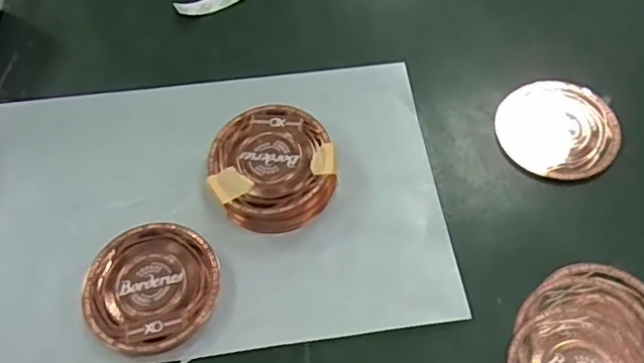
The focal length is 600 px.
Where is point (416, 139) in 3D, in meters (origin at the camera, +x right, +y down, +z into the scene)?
(0.050, -0.022, 0.315)

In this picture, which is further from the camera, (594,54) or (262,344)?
(594,54)

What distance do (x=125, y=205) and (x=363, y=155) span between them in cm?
12.5

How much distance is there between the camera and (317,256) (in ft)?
0.92

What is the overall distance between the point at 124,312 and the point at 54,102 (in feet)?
0.44

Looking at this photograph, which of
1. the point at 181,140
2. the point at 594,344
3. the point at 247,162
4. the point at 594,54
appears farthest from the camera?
the point at 594,54

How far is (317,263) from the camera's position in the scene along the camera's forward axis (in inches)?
11.02

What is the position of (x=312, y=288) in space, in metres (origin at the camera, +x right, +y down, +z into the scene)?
(-0.004, 0.049, 0.273)

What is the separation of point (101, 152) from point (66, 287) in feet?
0.25

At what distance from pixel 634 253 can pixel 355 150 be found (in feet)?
0.47

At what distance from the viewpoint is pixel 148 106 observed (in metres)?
0.33

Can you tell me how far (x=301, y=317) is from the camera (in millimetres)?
265

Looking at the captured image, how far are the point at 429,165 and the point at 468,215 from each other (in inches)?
1.34

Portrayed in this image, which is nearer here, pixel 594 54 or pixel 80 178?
pixel 80 178

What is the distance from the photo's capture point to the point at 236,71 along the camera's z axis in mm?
344

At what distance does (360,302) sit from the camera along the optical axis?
269 millimetres

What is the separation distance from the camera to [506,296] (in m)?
0.27

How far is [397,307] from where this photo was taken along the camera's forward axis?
26.6cm

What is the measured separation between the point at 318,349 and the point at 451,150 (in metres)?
0.12

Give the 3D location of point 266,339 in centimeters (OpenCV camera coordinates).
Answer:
(-2.5, 6.9, 26.1)

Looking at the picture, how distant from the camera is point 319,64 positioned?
347 mm

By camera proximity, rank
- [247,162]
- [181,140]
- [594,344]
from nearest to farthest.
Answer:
[594,344], [247,162], [181,140]
